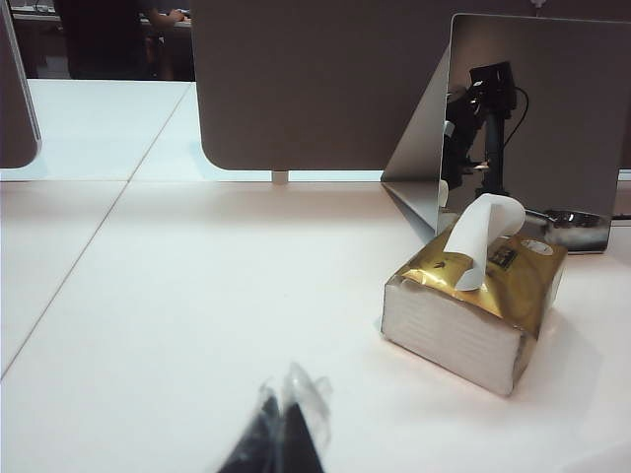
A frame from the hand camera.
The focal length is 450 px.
Which lies at a shorter distance from the camera: point (189, 151) or the white tuft at (480, 235)? Answer in a sentence. When point (189, 151) and the white tuft at (480, 235) are compared by distance to the camera, the closer is the white tuft at (480, 235).
I'd like to know which is nearer the camera: point (312, 197) or point (78, 452). Answer in a sentence. Of point (312, 197) and point (78, 452), the shallower in depth is point (78, 452).
Compare the depth of point (78, 402) and point (588, 343); which is closer to the camera? Answer in a sentence. In the depth comparison of point (78, 402) and point (588, 343), the closer one is point (78, 402).
Need to know the nearer one: point (36, 177) or point (485, 242). Answer in a sentence. Of point (485, 242) and point (36, 177), the one nearer the lens is point (485, 242).
What is the direct line distance between point (78, 402) and the white tuft at (480, 235), in millimetres? Answer in a sentence. Going straight from point (78, 402) to the white tuft at (480, 235) covers 281mm.
Estimate, in the real 3D scene, the distance from point (588, 343) to point (36, 177). Use millimetres. Tell me briefly. Straight-line distance, point (588, 343) to point (36, 177): 647mm.
